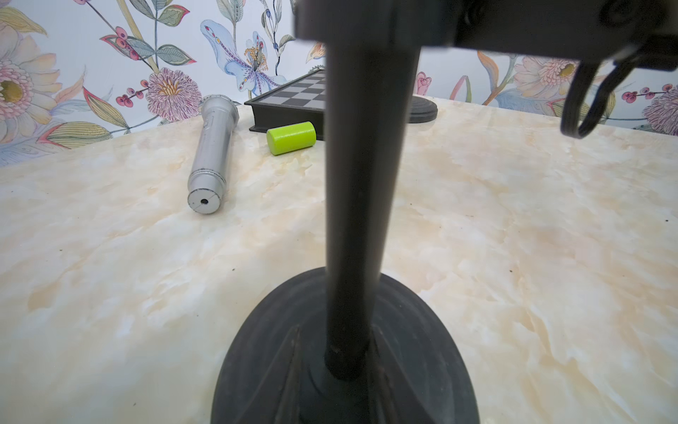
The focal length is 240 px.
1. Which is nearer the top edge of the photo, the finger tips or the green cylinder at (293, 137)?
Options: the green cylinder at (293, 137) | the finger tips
the green cylinder at (293, 137)
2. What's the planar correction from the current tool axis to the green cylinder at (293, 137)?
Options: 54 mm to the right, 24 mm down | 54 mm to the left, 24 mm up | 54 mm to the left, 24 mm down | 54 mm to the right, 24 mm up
54 mm to the left, 24 mm up
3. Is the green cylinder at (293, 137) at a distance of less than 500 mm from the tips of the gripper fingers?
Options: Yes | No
Yes
